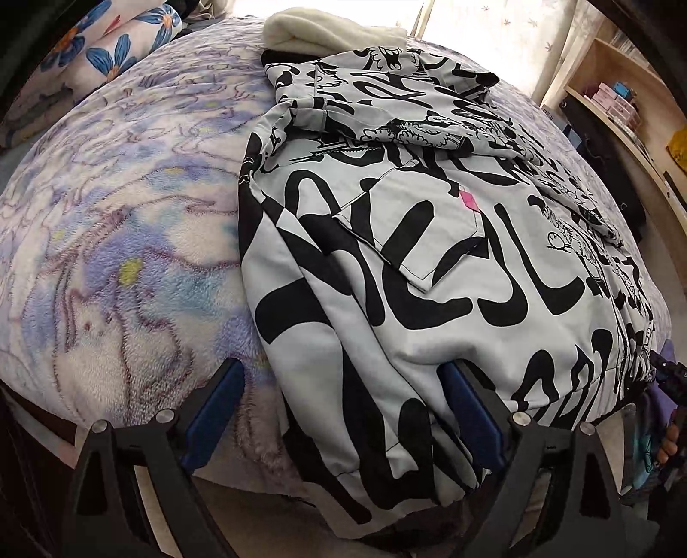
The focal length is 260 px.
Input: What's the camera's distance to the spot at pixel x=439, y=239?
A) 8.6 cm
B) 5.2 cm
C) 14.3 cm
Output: C
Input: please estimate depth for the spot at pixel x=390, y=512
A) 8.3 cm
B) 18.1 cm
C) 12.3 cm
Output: A
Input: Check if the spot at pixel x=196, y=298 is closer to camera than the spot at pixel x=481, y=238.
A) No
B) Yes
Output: B
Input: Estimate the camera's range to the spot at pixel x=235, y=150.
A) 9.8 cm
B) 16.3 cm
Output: B
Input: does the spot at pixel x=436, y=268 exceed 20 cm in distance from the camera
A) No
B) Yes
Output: A
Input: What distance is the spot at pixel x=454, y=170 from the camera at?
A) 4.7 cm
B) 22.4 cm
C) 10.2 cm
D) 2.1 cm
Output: B
